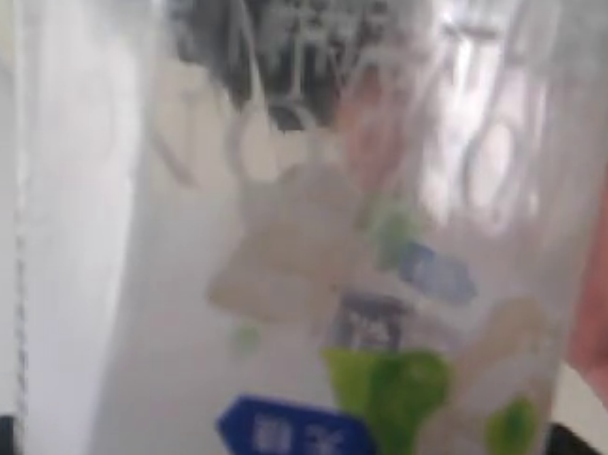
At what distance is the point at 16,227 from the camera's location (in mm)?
583

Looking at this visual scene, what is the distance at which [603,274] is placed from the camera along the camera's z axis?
246 mm

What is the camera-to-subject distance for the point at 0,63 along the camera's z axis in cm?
64.3

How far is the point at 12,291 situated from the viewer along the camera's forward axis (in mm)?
560

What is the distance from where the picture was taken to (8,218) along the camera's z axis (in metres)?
0.58

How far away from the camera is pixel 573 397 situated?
15.08 inches
